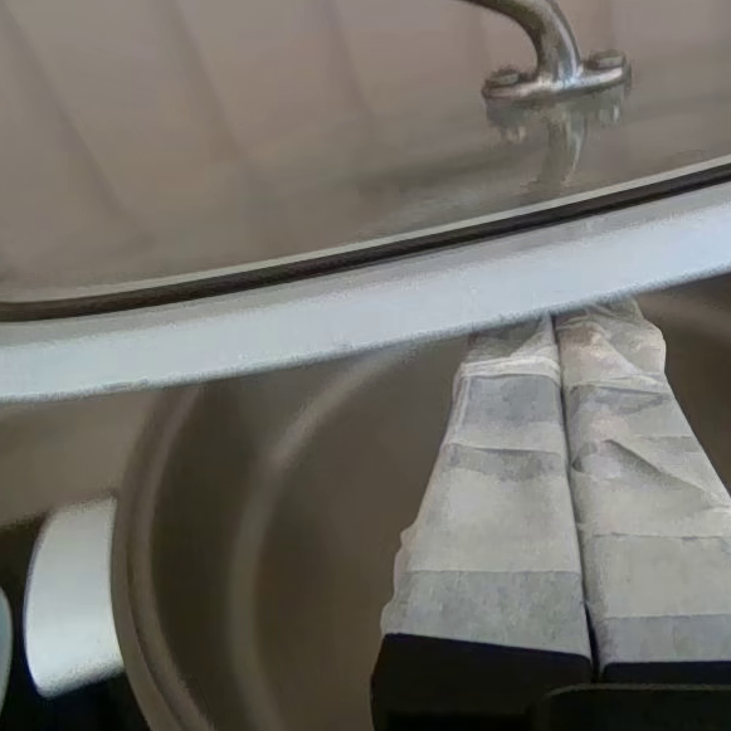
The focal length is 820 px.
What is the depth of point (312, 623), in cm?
34.2
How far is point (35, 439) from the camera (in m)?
0.491
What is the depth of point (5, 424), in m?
0.502
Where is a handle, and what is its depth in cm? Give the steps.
Pixel: (68, 620)
Endpoints: (66, 507), (74, 688)
Span in the image = √((74 - 66)² + (688 - 507)²) = 181 px
Actual span ≈ 7.2 cm
Depth = focal length × actual span / span in the image = 820 × 7.2 / 181 = 32.6 cm
